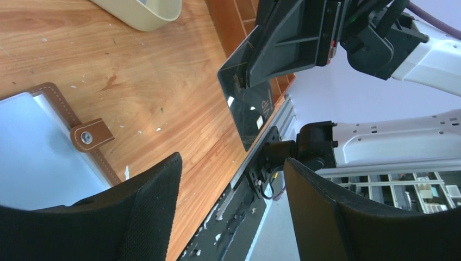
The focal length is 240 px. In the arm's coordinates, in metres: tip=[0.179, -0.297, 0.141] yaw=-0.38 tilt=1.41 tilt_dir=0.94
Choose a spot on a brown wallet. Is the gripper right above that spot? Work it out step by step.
Brown wallet: at (90, 134)
Spot straight below the gripper: (112, 181)
Error right in the image ≈ -0.044 m
Error up in the image ≈ 0.024 m
Image right, in the arm's axes = (cos(yaw), sin(yaw)) = (cos(-0.38), sin(-0.38)) = (0.929, -0.371)
Image up, in the arm's axes = (-sin(yaw), cos(yaw)) = (0.371, 0.929)
Move = error right · image right + error up · image up = -0.044 · (0.929, -0.371) + 0.024 · (0.371, 0.929) = (-0.032, 0.039) m
Goal = tip + move = (0.179, -0.297) + (-0.032, 0.039) = (0.147, -0.258) m
Length of the move = √((-0.032)² + 0.039²) = 0.050 m
Lined up (within 0.02 m)? 0.050 ≥ 0.02, so no
